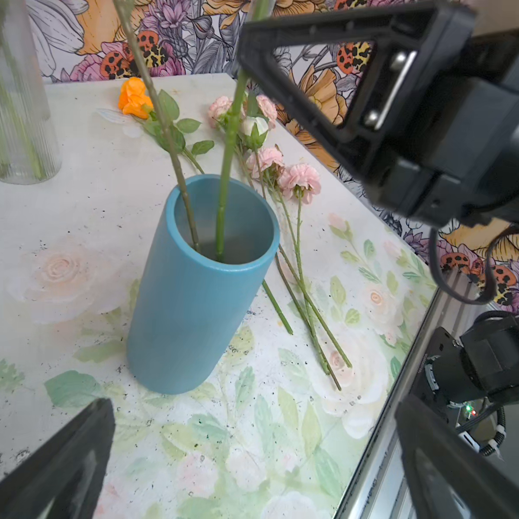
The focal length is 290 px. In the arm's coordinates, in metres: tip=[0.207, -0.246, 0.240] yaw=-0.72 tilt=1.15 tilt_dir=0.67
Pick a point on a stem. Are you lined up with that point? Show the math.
Stem: at (320, 318)
Going straight down, the gripper lands at: (162, 462)
Offset right in the image ≈ 0.188 m
Offset up in the image ≈ 0.163 m
Image right, in the arm's axes = (cos(yaw), sin(yaw)) = (cos(-0.72), sin(-0.72)) = (0.752, -0.659)
Image up, in the arm's axes = (-sin(yaw), cos(yaw)) = (0.659, 0.752)
Move = offset right × image right + offset up × image up = 0.188 × (0.752, -0.659) + 0.163 × (0.659, 0.752) = (0.249, -0.001) m
Target = tip + move = (0.207, -0.246) + (0.249, -0.001) = (0.456, -0.247) m
Length of the move = √(0.249² + (-0.001)²) = 0.249 m
Lined up (within 0.02 m)? 0.249 ≥ 0.02, so no
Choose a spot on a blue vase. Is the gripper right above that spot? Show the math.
Blue vase: at (196, 294)
Going straight down, the gripper lands at: (162, 462)
Offset right in the image ≈ -0.017 m (measured parallel to the ground, though from here the point appears right of the landing spot)
Offset up in the image ≈ 0.065 m
Image right, in the arm's axes = (cos(yaw), sin(yaw)) = (cos(-0.72), sin(-0.72)) = (0.752, -0.659)
Image up, in the arm's axes = (-sin(yaw), cos(yaw)) = (0.659, 0.752)
Move = offset right × image right + offset up × image up = -0.017 × (0.752, -0.659) + 0.065 × (0.659, 0.752) = (0.030, 0.060) m
Target = tip + move = (0.207, -0.246) + (0.030, 0.060) = (0.237, -0.186) m
Length of the move = √(0.030² + 0.060²) = 0.067 m
Lined up (within 0.02 m)? 0.067 ≥ 0.02, so no
